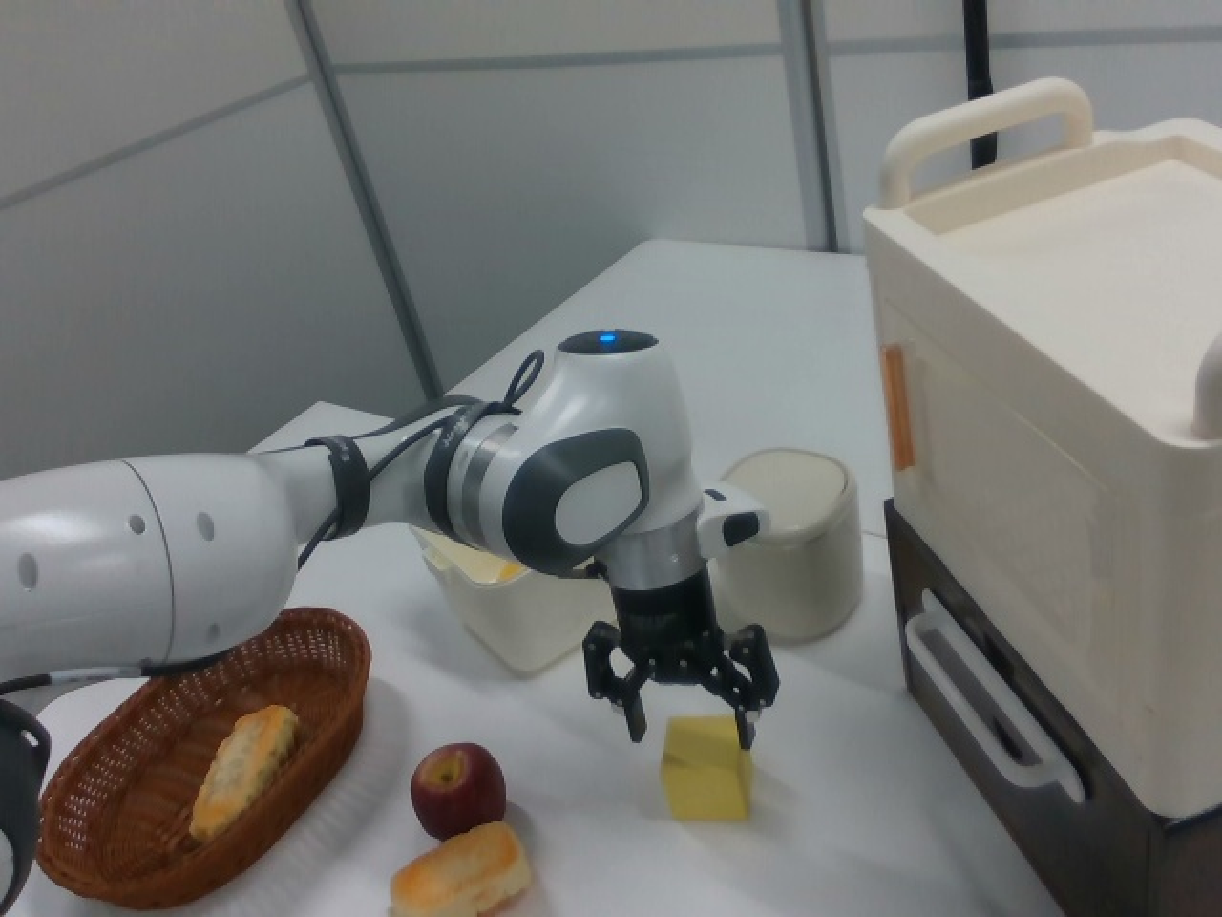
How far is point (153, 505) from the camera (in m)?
0.56
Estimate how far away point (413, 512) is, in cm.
79.7
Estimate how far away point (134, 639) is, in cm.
55.8
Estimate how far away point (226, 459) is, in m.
0.62
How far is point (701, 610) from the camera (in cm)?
85.0
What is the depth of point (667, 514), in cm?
80.0
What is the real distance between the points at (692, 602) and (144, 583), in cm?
40.6
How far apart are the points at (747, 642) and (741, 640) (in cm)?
0.8
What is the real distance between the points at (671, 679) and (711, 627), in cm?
6.1
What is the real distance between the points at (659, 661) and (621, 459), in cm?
21.8
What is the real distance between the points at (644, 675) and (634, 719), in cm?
5.7
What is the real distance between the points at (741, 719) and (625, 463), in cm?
26.2
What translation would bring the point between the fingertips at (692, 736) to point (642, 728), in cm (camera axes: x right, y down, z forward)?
-3.9, -0.2, 1.6
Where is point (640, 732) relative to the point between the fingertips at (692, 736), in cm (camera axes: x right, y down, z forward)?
-4.1, 0.0, 1.2
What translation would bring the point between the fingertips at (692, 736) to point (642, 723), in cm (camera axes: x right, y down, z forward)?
-3.9, -0.7, 1.6
